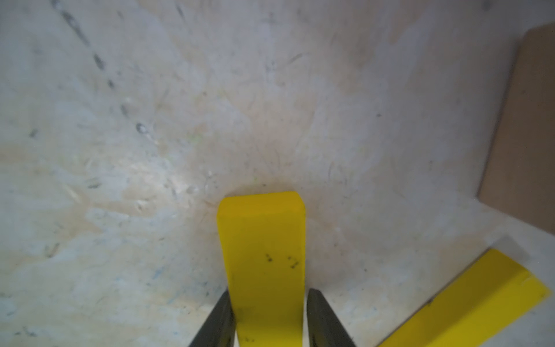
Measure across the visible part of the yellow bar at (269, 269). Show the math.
Physical size ≈ 2.9 cm
Endpoints: (226, 270), (304, 269)
Size in the image = √((304 - 226)² + (270 - 269)²) = 78 px
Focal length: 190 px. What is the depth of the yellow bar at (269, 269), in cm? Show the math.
Distance = focal length · physical size / size in the image = 190 · 2.9 / 78 = 7.1 cm
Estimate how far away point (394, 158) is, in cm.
7.3
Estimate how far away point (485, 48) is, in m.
0.06
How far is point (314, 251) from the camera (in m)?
0.09
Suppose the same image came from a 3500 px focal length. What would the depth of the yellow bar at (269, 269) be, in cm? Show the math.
Distance = focal length · physical size / size in the image = 3500 · 2.9 / 78 = 130.1 cm
